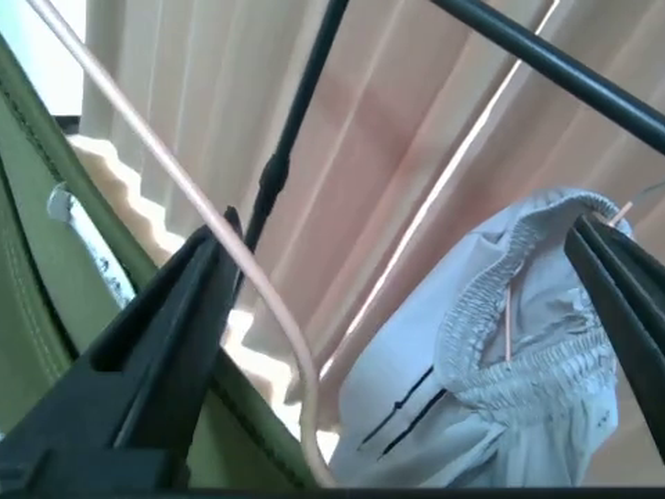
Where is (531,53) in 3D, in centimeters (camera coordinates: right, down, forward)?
(14.9, -14.8, 32.2)

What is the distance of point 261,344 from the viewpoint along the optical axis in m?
1.19

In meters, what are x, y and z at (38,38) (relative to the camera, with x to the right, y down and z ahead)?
(-0.823, -0.595, 1.324)

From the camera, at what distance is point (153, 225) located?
1.34 m

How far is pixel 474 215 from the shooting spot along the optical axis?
0.68 metres

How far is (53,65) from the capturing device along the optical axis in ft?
4.32

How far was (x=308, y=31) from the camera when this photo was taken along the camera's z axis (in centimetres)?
73.4

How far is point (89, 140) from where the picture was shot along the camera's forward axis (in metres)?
1.37

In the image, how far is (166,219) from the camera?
1.29 m

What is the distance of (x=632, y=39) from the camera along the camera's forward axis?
449 mm

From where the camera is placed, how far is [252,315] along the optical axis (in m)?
1.18

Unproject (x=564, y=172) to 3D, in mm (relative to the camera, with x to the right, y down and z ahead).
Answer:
(304, -101, 559)
